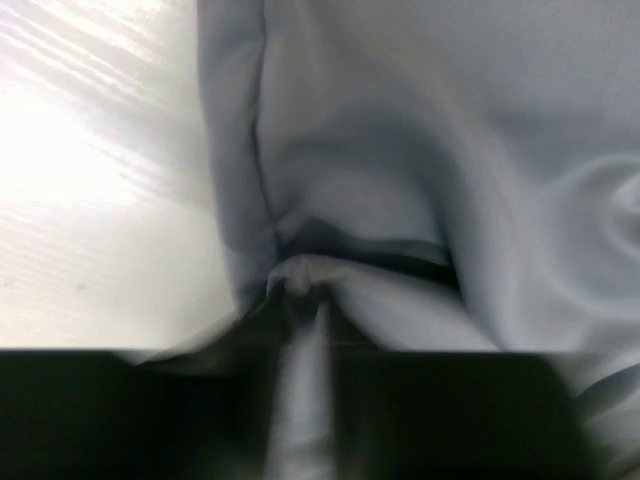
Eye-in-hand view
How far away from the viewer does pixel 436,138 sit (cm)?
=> 13
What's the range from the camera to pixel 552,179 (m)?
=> 0.15
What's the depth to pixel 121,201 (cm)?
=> 13
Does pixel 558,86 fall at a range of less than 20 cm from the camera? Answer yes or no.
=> Yes.
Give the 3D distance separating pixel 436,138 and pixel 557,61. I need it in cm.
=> 5
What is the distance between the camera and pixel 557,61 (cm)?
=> 13
